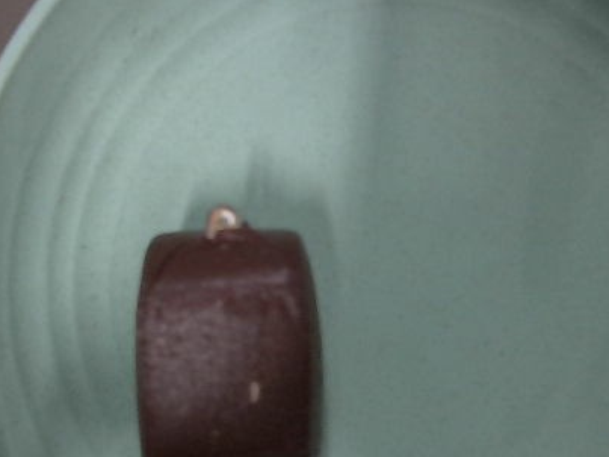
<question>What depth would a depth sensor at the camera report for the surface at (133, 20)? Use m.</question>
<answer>Approx. 0.15 m.</answer>
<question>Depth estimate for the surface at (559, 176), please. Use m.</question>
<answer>Approx. 0.17 m.</answer>
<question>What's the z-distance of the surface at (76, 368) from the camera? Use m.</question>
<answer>Approx. 0.16 m.</answer>
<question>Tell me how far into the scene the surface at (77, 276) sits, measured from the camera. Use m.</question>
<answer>Approx. 0.16 m.</answer>
